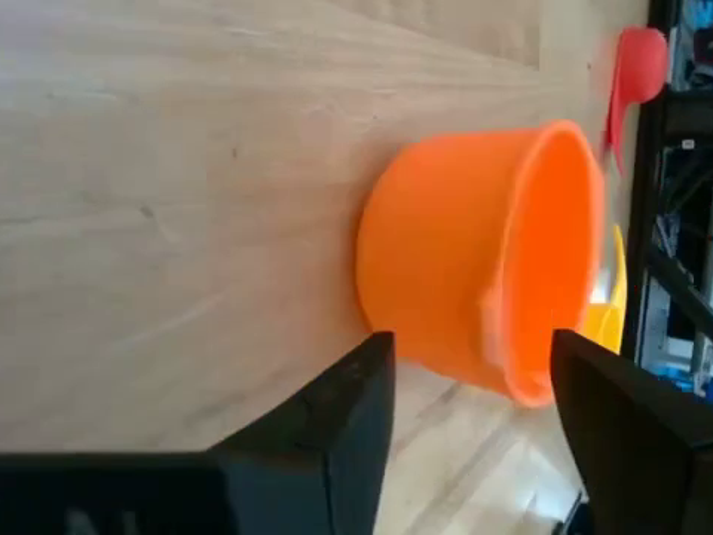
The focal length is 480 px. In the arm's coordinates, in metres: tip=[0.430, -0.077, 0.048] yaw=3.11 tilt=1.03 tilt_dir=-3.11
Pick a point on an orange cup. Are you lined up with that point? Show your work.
Orange cup: at (484, 217)
Where the gripper would land if lowered straight down: (306, 314)
Error right in the picture ≈ 0.012 m
Error up in the picture ≈ 0.029 m
Picture right, in the arm's axes = (cos(yaw), sin(yaw)) = (cos(3.11), sin(3.11)) = (-1.000, 0.032)
Picture up, in the arm's axes = (-sin(yaw), cos(yaw)) = (-0.032, -1.000)
Move = error right × picture right + error up × picture up = 0.012 × (-1.000, 0.032) + 0.029 × (-0.032, -1.000) = (-0.013, -0.029) m
New position = tip + move = (0.430, -0.077) + (-0.013, -0.029) = (0.417, -0.106) m
Distance to move = √((-0.013)² + (-0.029)²) = 0.032 m
Lined up (within 0.02 m)? 0.032 ≥ 0.02, so no
